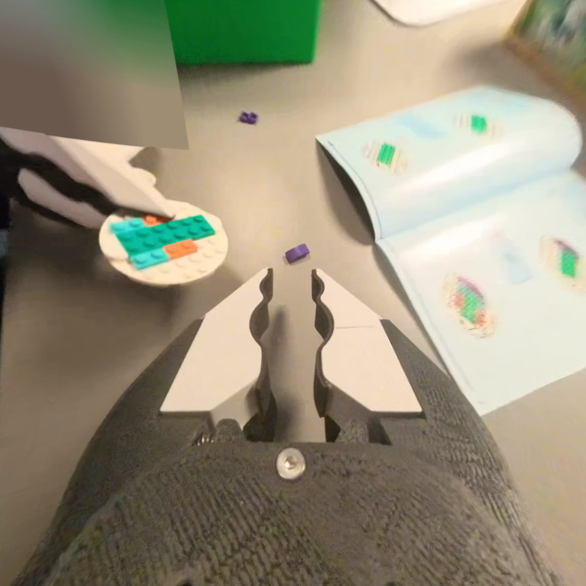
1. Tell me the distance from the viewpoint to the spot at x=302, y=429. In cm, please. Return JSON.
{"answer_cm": 14.6}
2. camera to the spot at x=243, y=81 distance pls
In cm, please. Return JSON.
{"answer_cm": 25.2}
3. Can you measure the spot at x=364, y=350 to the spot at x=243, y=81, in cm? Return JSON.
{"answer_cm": 30.0}
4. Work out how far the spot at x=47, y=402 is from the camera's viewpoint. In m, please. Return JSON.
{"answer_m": 0.157}
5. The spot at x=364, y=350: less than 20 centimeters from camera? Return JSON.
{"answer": true}
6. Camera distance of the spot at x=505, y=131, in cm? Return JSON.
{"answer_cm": 18.6}
